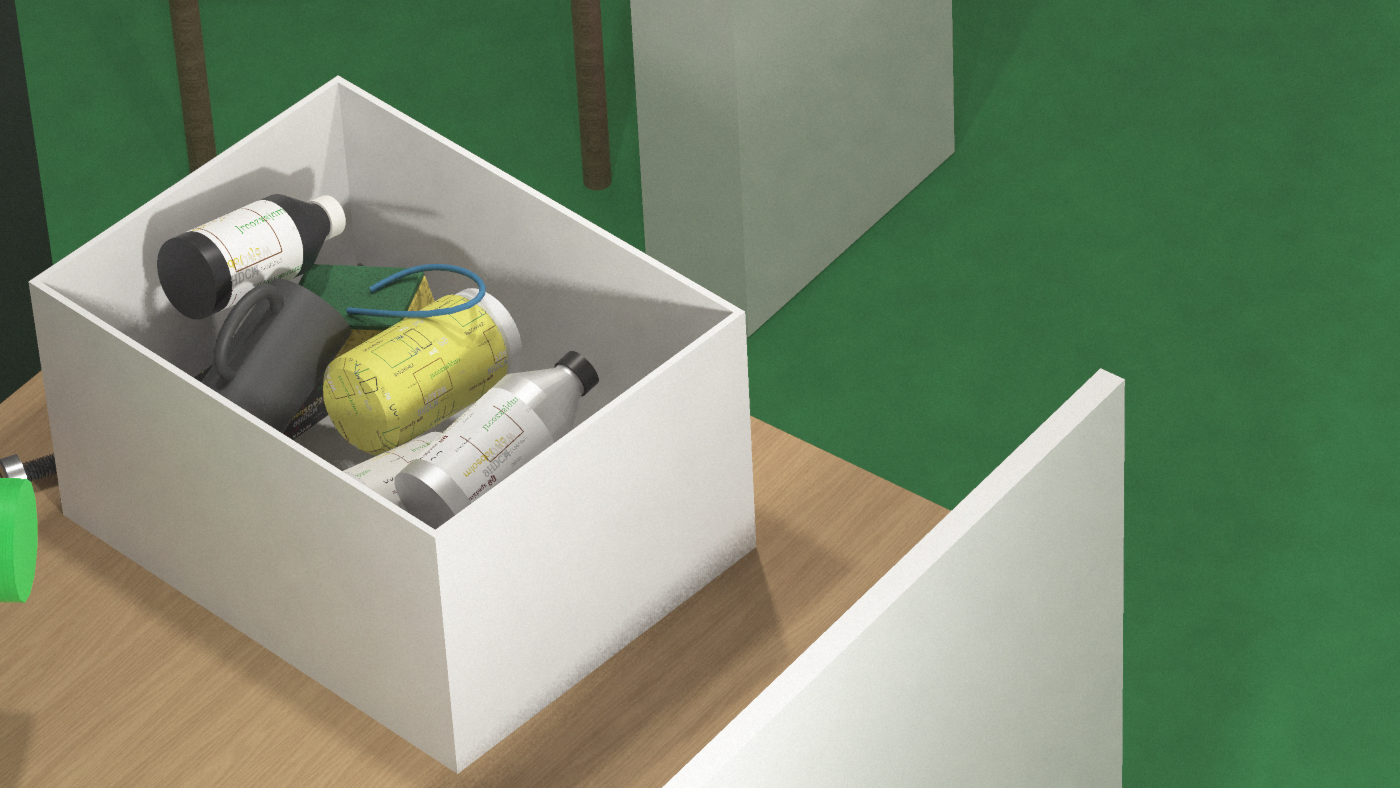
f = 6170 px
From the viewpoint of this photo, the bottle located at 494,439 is 4.19 m away.
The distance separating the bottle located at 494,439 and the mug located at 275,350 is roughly 0.19 m.
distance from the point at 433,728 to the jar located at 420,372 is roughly 0.25 m
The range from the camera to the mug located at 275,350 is 4.29 m.
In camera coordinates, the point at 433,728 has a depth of 4.20 m.
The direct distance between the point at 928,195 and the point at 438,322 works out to 1.71 m.
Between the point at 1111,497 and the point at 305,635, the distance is 0.56 m.
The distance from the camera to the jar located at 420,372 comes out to 4.27 m.
